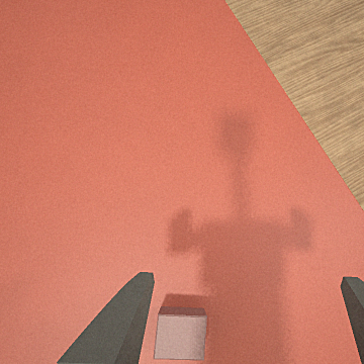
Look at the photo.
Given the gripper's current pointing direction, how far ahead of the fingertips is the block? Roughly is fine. 4cm.
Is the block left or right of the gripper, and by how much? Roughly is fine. Left: 5cm.
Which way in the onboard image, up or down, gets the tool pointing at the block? Down.
